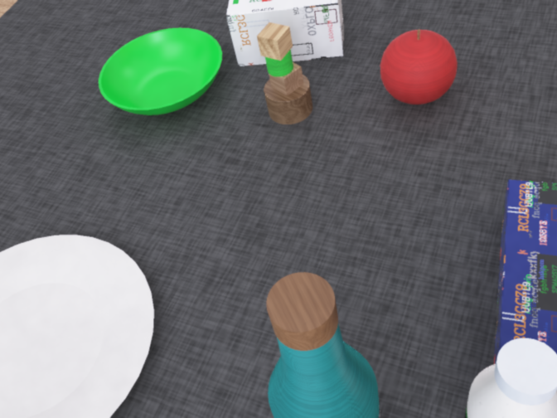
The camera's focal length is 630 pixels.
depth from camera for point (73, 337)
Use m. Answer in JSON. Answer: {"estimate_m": 0.548}
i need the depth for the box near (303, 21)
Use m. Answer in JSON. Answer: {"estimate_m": 0.709}
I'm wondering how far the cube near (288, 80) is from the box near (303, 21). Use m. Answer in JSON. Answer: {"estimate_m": 0.098}
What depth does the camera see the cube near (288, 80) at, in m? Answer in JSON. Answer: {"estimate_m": 0.651}
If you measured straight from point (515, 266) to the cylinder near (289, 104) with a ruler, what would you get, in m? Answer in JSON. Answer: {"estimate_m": 0.289}
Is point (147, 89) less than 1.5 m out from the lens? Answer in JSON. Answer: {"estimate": true}
